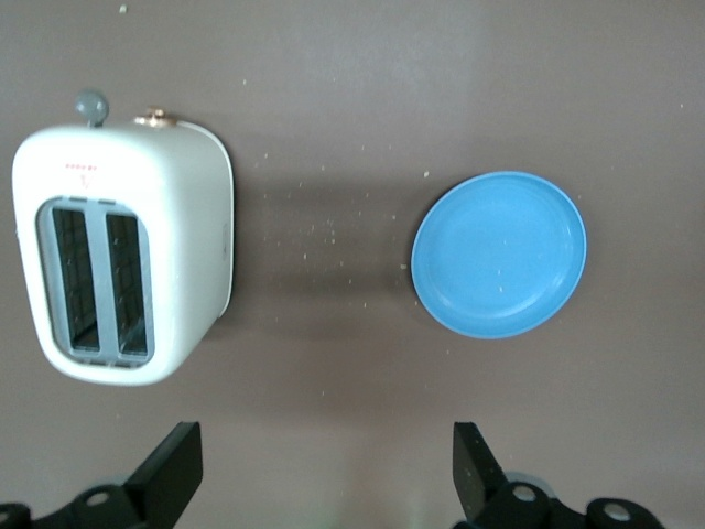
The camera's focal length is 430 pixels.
Q1. If this photo were printed on thin paper and viewed from the front, which side would the blue plate near (500, 252) be on, left or right?
A1. right

Q2. With the camera held level facing north, which way from centre lies the white toaster, west or east?
A2. west

